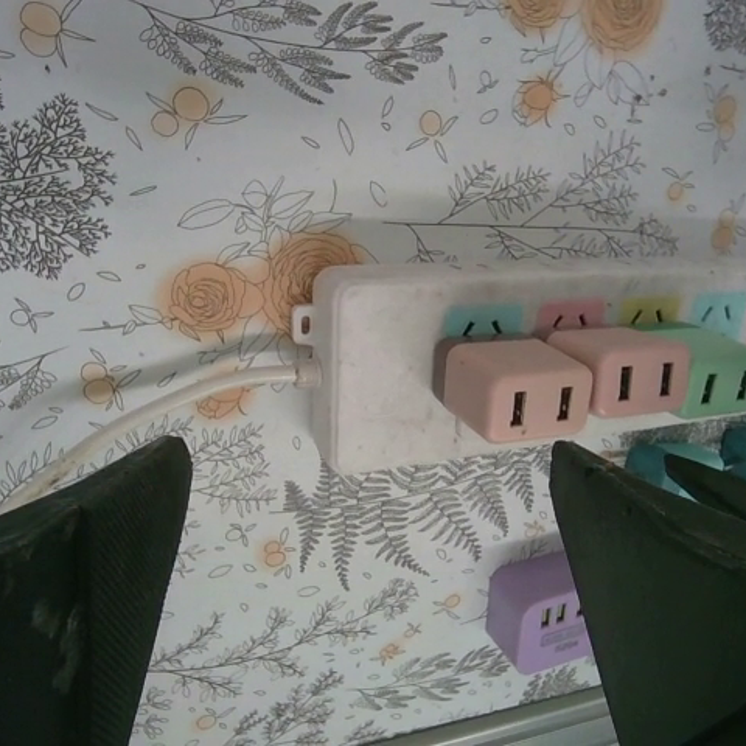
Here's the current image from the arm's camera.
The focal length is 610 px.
To list the white power strip ahead of the purple socket block seen at (535,622) when naming things across the image from one edge to the other, which edge, left or right, do you begin at?
1) right
2) left
=> 2
If the purple socket block seen at (535,622) should be pushed toward the white power strip, do the fingers go on its left or right side in the camera image?
1) right
2) left
=> 1
